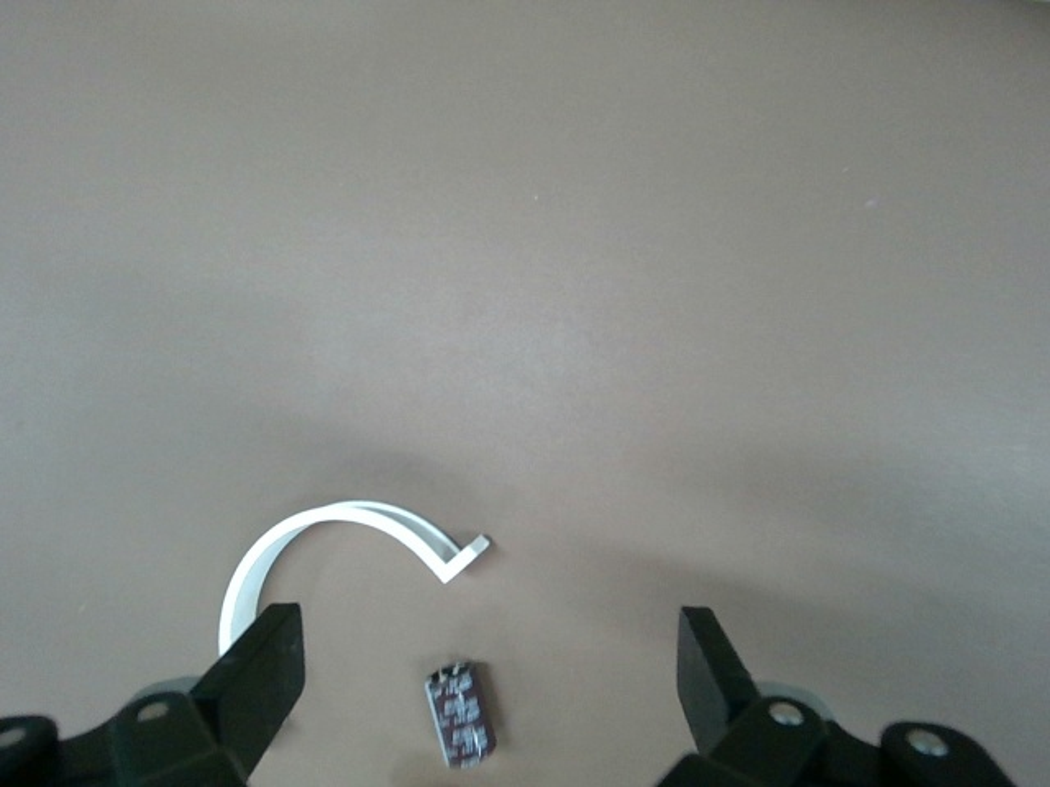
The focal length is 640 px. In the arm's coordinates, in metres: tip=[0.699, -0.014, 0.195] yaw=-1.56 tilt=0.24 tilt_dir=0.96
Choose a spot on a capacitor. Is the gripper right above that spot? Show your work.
Capacitor: at (453, 689)
Spot straight below the gripper: (581, 529)
Gap right in the picture ~ -0.068 m
Gap up in the picture ~ -0.084 m
Picture right, in the arm's axes = (cos(yaw), sin(yaw)) = (cos(-1.56), sin(-1.56)) = (0.011, -1.000)
Picture up, in the arm's axes = (-sin(yaw), cos(yaw)) = (1.000, 0.011)
Move = gap right * picture right + gap up * picture up = -0.068 * (0.011, -1.000) + (-0.084) * (1.000, 0.011) = (-0.085, 0.067) m
Target = tip + move = (0.699, -0.014) + (-0.085, 0.067) = (0.614, 0.053) m
Distance to move = sqrt((-0.085)**2 + 0.067**2) = 0.108 m
Lined up (within 0.02 m)? 0.108 >= 0.02, so no
